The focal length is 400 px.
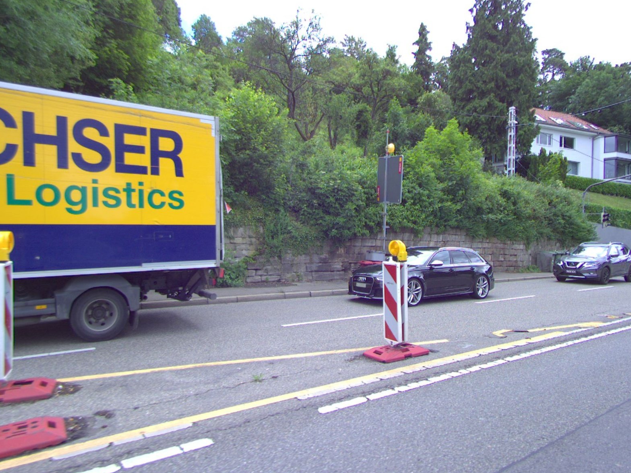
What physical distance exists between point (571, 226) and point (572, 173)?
2586 centimetres

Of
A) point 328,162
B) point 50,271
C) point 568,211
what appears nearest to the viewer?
point 50,271

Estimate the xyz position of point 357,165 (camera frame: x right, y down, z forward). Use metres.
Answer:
(1.57, -2.57, 15.12)

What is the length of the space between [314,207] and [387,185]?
9.14ft

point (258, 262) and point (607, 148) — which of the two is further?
point (607, 148)

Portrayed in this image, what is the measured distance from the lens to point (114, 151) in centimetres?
582

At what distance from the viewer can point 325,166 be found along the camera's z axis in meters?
14.6

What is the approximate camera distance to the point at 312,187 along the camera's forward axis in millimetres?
14504

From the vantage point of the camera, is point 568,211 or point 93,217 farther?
point 568,211

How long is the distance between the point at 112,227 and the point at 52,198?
84cm

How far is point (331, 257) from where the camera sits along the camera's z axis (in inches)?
557

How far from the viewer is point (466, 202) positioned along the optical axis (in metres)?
18.0

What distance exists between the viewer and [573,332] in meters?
7.00

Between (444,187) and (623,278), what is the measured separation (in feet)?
29.2

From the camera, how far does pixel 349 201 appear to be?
13360 millimetres

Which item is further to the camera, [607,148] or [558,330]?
[607,148]

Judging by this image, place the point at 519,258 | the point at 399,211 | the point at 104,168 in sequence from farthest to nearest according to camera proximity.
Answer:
the point at 519,258, the point at 399,211, the point at 104,168

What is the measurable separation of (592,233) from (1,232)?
3029cm

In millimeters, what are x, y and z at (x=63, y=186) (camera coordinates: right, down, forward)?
(-3504, -664, 5441)

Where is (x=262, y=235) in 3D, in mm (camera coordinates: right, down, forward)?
(-1772, -28, 13092)

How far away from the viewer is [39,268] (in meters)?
5.37

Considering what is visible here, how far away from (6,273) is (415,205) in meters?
14.2

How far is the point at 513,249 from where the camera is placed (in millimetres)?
20861
